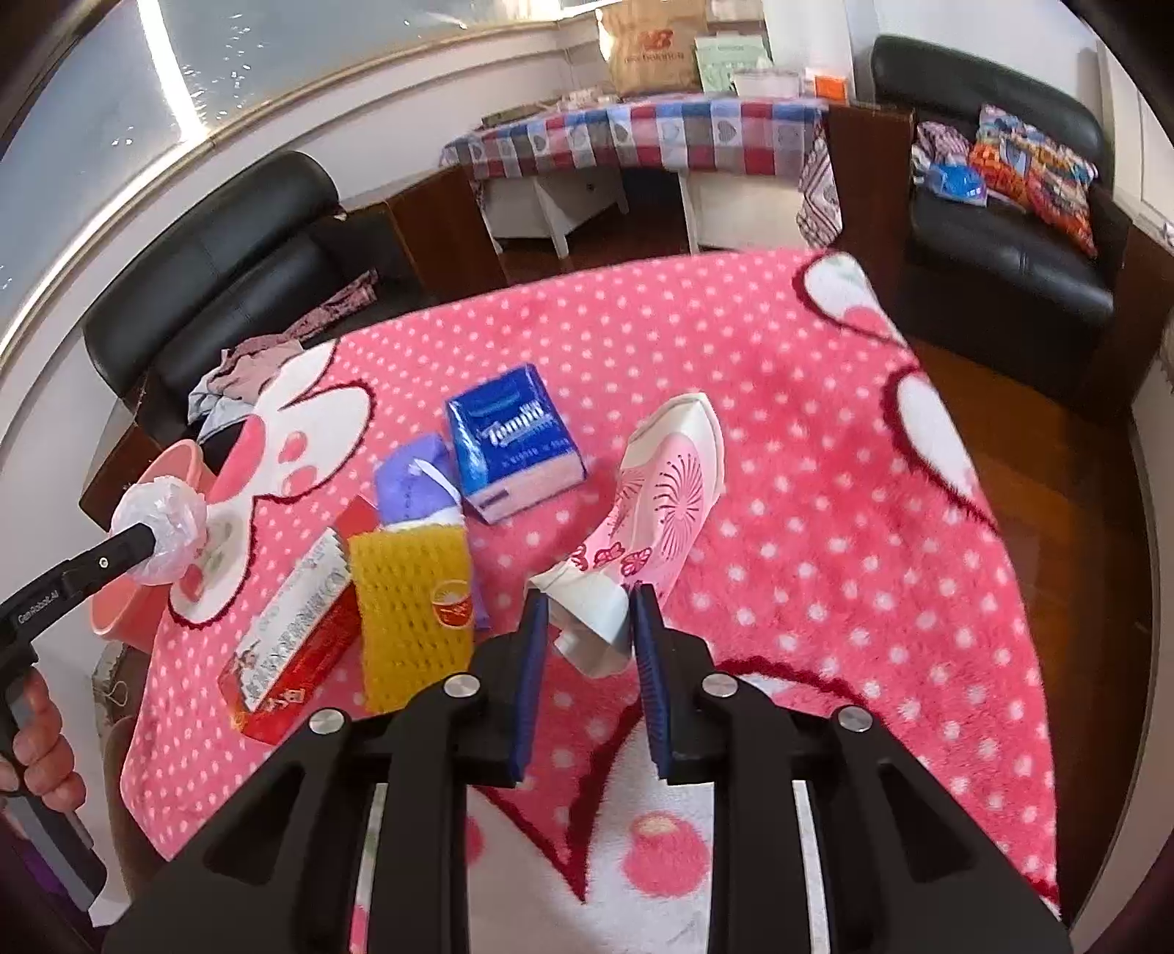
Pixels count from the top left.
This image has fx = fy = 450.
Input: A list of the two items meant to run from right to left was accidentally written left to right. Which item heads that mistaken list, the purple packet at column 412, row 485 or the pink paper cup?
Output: the purple packet
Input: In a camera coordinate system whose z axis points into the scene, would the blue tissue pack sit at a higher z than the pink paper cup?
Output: yes
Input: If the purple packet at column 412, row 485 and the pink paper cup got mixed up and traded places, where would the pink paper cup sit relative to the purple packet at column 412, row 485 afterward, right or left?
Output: left
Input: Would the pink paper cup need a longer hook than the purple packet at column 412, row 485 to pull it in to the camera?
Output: no
